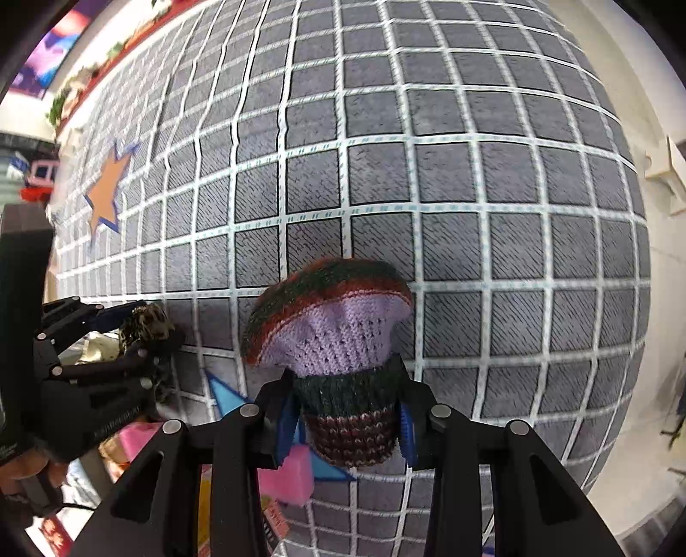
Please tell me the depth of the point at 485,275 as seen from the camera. ~13.8 cm
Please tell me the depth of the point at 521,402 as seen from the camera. ~13.6 cm
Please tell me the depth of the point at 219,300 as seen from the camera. ~18.0 cm
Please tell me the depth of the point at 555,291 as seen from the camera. ~12.7 cm
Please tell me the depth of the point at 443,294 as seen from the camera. ~14.5 cm
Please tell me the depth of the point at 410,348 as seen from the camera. ~15.2 cm
